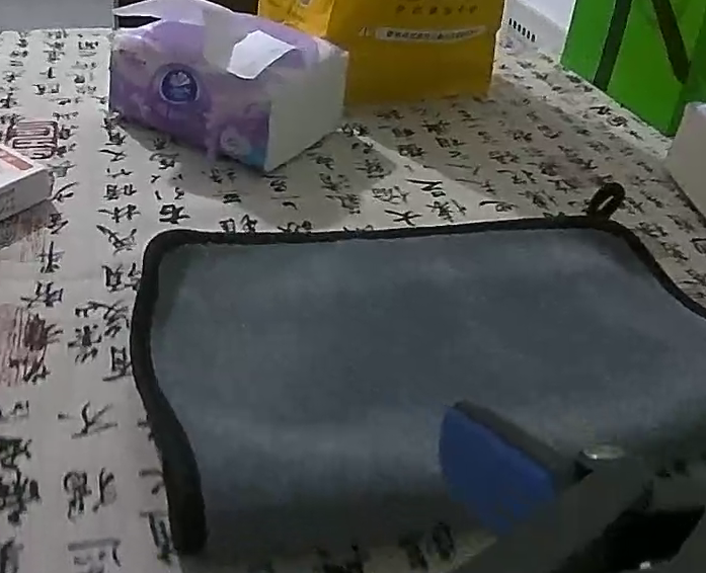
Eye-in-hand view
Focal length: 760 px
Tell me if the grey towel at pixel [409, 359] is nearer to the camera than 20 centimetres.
no
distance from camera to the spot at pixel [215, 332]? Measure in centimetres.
31.4 centimetres
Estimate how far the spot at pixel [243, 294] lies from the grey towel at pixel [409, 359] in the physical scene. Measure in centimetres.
8.2 centimetres
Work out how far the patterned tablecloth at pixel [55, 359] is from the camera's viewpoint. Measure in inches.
12.1 inches
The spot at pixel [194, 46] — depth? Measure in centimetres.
43.1 centimetres
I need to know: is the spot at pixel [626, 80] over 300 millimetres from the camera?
yes
